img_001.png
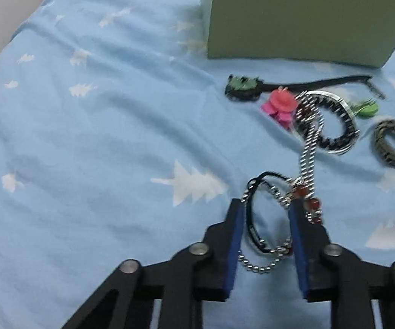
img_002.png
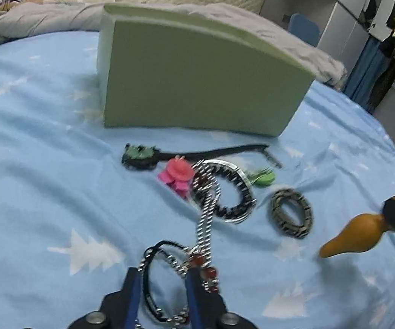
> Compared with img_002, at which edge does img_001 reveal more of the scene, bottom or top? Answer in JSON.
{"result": "bottom"}
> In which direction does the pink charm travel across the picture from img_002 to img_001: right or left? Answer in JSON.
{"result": "right"}
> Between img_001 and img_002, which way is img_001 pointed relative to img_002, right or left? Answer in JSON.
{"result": "left"}
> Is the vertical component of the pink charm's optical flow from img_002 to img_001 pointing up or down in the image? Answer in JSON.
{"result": "up"}
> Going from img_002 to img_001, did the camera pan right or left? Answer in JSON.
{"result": "left"}
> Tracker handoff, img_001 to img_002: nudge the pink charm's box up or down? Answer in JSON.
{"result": "down"}
